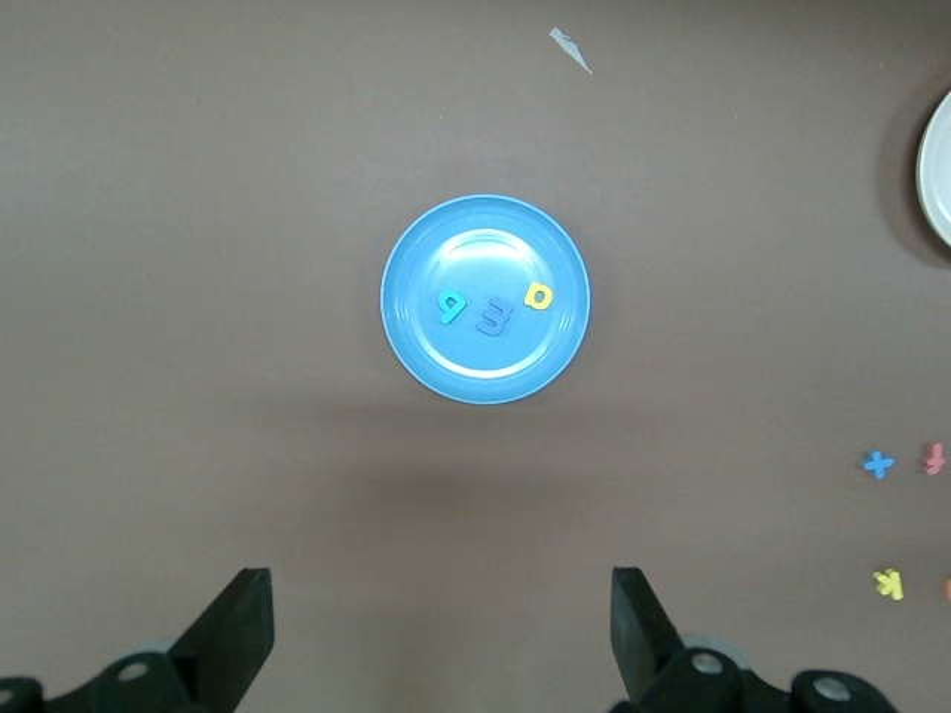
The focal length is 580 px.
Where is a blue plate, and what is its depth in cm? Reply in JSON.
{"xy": [483, 293], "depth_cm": 56.1}
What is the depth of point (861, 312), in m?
0.573
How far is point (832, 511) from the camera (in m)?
0.602
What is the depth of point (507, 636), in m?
0.617
